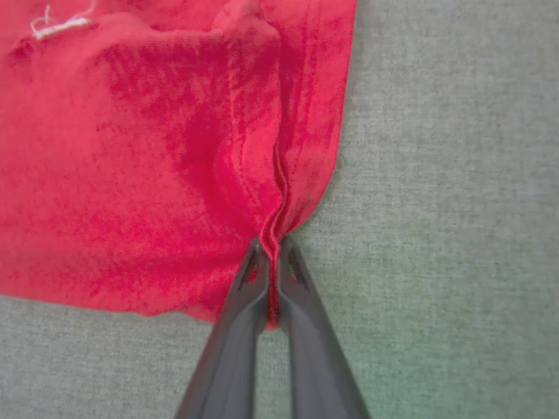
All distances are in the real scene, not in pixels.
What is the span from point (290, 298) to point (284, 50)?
0.086 meters

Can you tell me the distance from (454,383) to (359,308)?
3.6 centimetres

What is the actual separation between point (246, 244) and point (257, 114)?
0.148 ft

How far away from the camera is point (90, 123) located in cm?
10.2

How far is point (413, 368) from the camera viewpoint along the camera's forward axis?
0.308 feet

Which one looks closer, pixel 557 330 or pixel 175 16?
pixel 557 330

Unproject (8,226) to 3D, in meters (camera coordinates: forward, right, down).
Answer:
(0.107, -0.102, 0.007)

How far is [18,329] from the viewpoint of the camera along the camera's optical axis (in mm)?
107

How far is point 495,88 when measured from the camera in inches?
4.19

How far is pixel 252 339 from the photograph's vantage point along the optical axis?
2.59 inches

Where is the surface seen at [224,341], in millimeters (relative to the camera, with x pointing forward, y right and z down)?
(62, -11, 28)

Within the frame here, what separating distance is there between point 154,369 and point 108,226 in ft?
0.171

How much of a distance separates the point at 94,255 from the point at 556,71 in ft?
0.593

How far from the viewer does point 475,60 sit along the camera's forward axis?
0.357 feet

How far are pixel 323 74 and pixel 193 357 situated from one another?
4.24 inches

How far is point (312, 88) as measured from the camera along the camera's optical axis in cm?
10.6

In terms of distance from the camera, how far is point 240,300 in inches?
2.89

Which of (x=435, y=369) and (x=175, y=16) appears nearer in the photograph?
(x=435, y=369)

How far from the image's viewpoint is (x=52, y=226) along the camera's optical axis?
0.347 ft

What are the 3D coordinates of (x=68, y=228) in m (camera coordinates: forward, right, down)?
(0.105, -0.076, 0.007)
